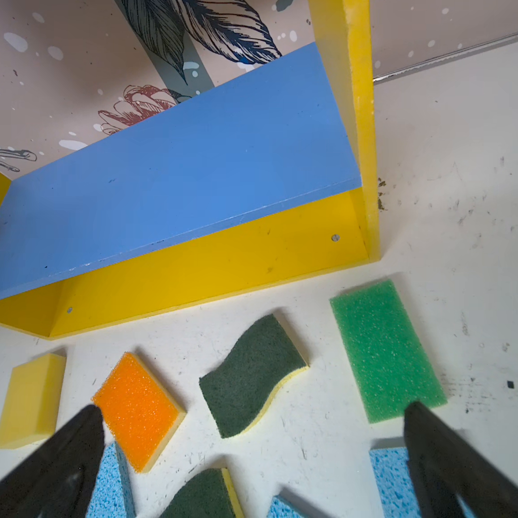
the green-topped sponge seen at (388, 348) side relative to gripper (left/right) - Right.
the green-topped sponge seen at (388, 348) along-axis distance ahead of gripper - 15.2 cm.
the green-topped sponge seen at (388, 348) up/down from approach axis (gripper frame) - 12.4 cm down.
